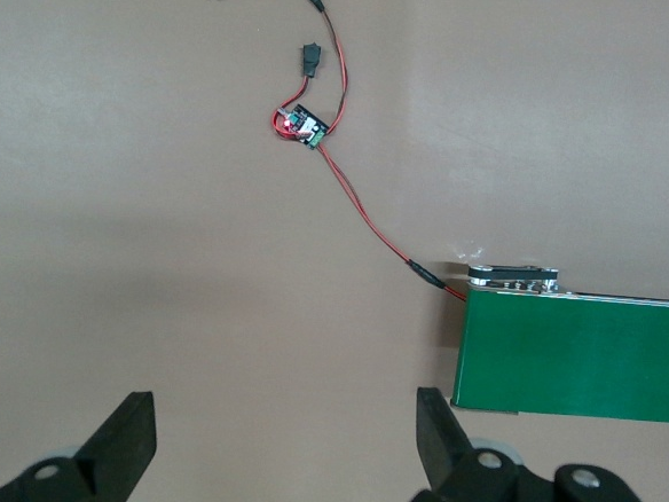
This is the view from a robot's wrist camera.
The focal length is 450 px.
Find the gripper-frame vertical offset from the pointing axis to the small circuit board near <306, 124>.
up 0.160 m
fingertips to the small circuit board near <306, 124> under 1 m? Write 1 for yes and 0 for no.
1
